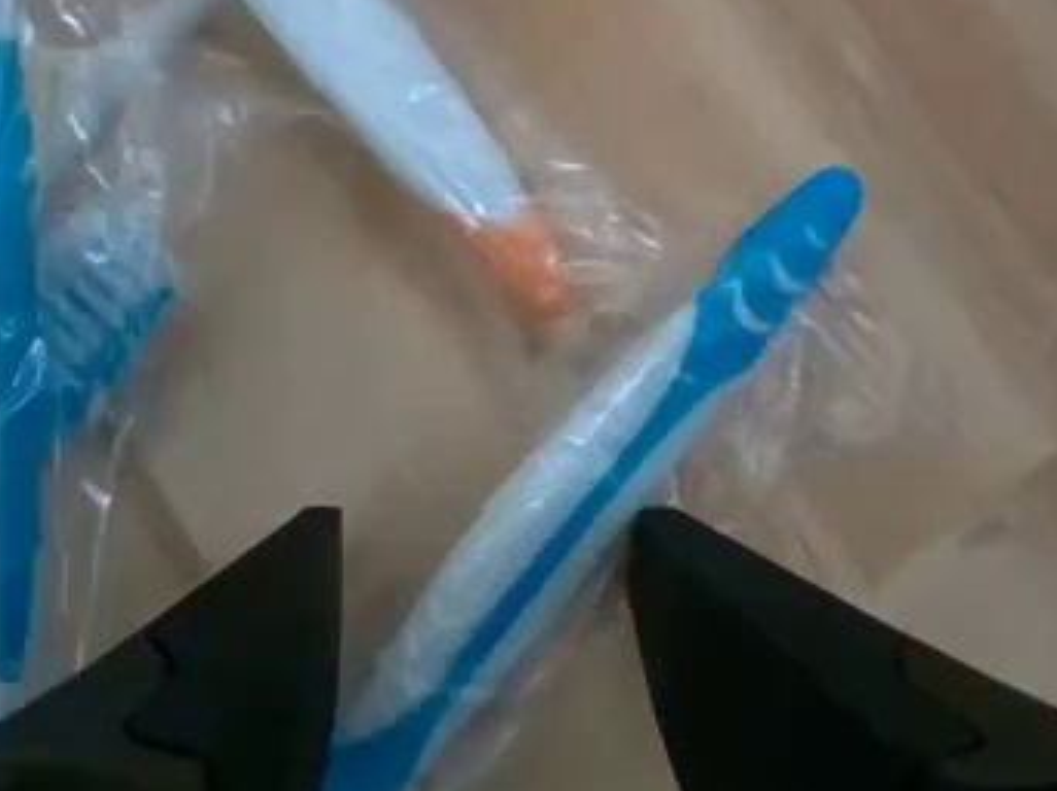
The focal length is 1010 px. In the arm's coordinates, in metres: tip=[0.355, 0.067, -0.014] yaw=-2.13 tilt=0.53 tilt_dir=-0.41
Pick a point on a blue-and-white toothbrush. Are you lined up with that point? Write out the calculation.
Blue-and-white toothbrush: at (628, 480)
Going straight down, the gripper lands at: (493, 549)
Offset right in the picture: about 0.015 m
Offset up in the picture: about 0.007 m
Picture right, in the arm's axes = (cos(yaw), sin(yaw)) = (cos(-2.13), sin(-2.13)) = (-0.531, -0.848)
Picture up, in the arm's axes = (-sin(yaw), cos(yaw)) = (0.848, -0.531)
Move = offset right * picture right + offset up * picture up = 0.015 * (-0.531, -0.848) + 0.007 * (0.848, -0.531) = (-0.002, -0.016) m
Target = tip + move = (0.355, 0.067) + (-0.002, -0.016) = (0.353, 0.051) m
Length of the move = sqrt((-0.002)^2 + (-0.016)^2) = 0.016 m
Lined up (within 0.02 m)? 0.016 < 0.02, so yes
